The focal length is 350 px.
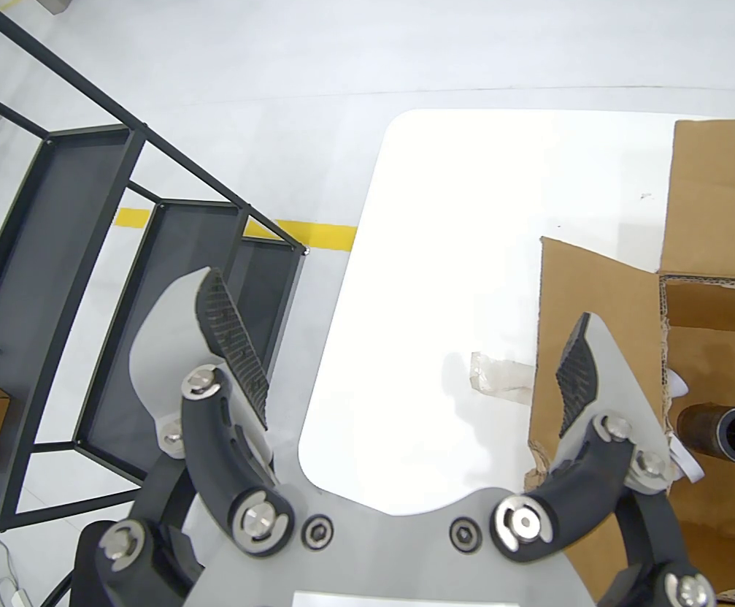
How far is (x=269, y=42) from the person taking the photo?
5.407 ft

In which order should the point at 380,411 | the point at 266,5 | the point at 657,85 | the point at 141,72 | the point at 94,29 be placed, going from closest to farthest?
the point at 380,411, the point at 657,85, the point at 266,5, the point at 141,72, the point at 94,29

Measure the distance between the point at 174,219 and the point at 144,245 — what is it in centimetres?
11.9

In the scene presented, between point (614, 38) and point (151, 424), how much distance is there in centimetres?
192.1

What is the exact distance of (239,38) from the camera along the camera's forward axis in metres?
1.729

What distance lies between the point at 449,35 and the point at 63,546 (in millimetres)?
2542

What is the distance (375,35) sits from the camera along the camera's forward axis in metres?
1.446

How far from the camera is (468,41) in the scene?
1291mm

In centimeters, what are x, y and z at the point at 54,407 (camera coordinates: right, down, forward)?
(-137.0, 45.4, 153.6)

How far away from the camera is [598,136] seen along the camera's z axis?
1.495ft

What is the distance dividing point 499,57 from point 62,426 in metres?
2.321

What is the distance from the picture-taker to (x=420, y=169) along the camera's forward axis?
532mm

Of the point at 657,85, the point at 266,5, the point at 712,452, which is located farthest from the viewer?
the point at 266,5

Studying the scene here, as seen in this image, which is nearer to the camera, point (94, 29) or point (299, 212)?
point (299, 212)

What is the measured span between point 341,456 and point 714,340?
0.466 metres

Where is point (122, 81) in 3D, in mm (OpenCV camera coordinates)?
(-1432, -1291, 1966)

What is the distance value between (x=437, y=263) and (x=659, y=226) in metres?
0.285

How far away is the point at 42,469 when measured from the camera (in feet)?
4.878

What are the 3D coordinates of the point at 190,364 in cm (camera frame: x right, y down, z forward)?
(-4.8, 1.6, 9.7)

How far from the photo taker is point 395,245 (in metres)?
0.515

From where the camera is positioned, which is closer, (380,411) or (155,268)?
(380,411)

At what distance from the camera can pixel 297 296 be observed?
126.2 centimetres
